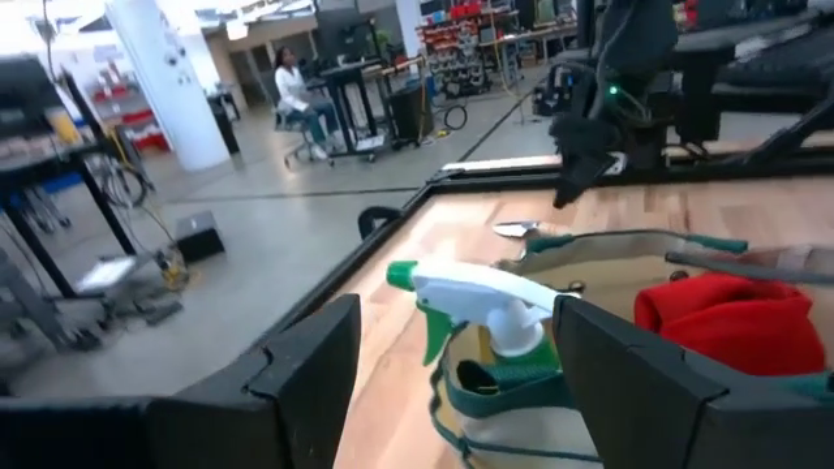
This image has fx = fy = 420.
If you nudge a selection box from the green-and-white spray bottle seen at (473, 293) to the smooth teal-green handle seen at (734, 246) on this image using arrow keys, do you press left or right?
right
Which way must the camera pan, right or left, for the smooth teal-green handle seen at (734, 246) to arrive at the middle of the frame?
right
